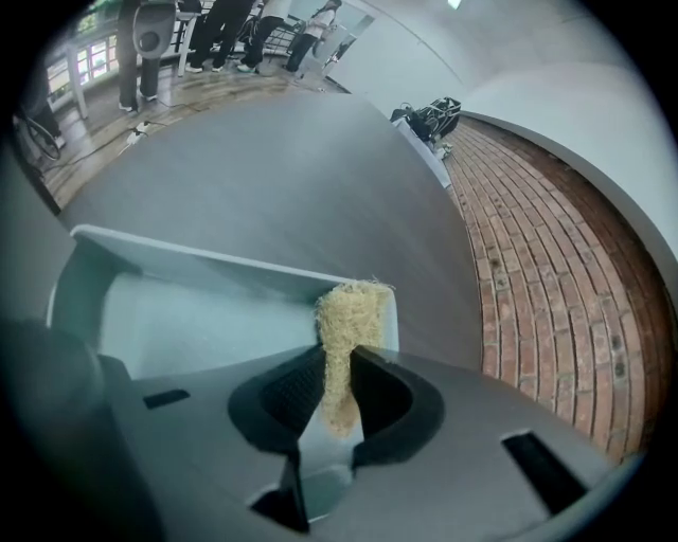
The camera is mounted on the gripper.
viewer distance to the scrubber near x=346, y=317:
10.4 cm.
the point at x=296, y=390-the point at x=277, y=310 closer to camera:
The point at x=296, y=390.
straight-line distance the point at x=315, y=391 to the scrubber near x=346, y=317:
5.5 cm.
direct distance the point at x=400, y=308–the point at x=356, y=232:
10.3 cm.
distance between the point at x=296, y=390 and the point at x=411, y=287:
18.5 cm.
